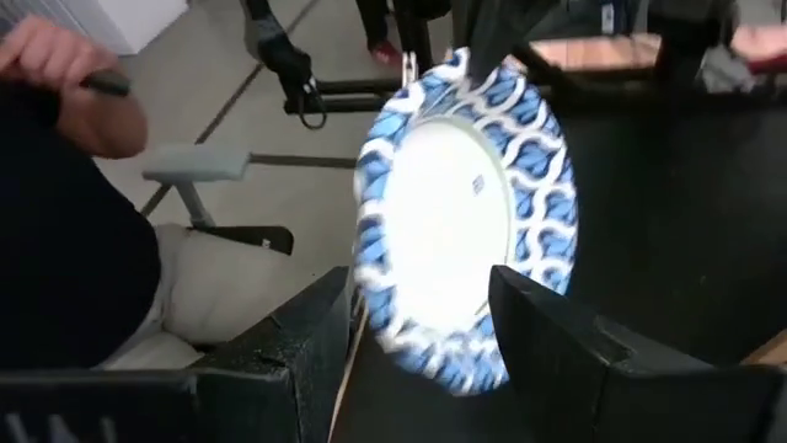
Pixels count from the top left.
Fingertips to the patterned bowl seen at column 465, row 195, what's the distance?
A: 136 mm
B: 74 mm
A: 136 mm
